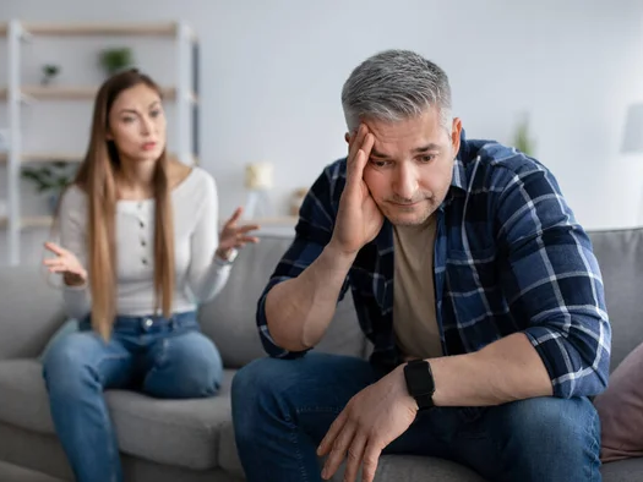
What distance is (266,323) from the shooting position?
5.02ft

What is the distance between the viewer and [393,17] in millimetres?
5068

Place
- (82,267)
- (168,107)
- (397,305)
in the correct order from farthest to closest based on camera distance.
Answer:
(168,107) → (82,267) → (397,305)

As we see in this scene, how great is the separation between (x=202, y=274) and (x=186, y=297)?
2.9 inches

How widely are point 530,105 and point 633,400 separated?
372 cm

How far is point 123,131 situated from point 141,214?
231mm

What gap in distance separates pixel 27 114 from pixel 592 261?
4.39 metres

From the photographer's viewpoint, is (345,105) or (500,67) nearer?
(345,105)

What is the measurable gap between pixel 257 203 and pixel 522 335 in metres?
3.95

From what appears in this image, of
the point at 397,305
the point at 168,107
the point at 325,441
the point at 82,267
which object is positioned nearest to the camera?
the point at 325,441

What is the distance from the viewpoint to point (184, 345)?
212cm

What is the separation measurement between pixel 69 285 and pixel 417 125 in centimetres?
122

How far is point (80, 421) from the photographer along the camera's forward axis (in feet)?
6.37

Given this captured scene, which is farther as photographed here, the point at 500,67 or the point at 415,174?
the point at 500,67

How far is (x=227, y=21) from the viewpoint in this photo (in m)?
5.11

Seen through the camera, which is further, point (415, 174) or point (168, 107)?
point (168, 107)

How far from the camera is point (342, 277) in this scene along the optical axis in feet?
4.76

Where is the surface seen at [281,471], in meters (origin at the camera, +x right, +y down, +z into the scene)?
(-0.07, 0.38, 1.44)

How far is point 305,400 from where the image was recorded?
1.45 metres

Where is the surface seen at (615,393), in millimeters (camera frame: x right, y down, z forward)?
(522, 271, 1553)

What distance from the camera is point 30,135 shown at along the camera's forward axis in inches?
200

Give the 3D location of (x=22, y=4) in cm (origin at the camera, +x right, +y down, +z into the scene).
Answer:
(-178, -141, 515)

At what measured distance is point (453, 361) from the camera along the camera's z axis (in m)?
1.27
